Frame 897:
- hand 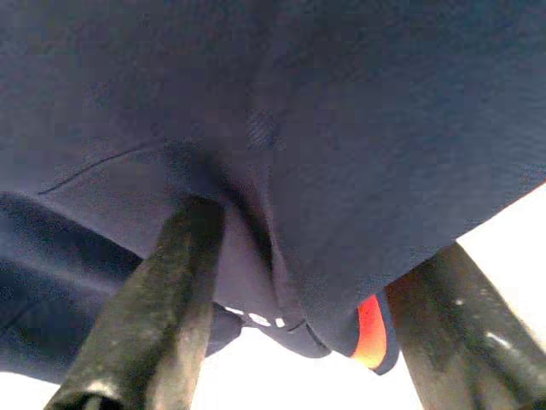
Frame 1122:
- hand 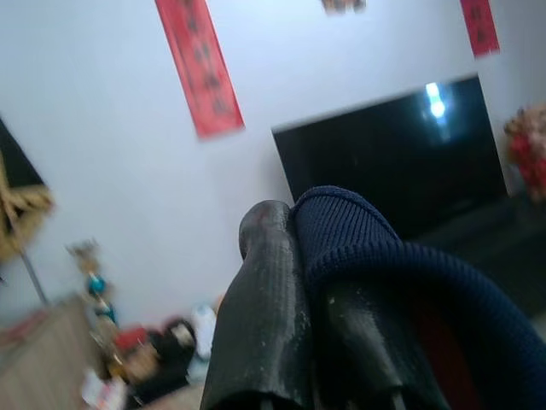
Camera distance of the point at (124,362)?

97.4 cm.

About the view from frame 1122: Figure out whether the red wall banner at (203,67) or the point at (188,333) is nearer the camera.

The point at (188,333).

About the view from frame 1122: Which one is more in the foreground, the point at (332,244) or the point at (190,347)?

The point at (332,244).

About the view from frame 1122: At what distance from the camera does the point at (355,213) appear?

7.3 cm.

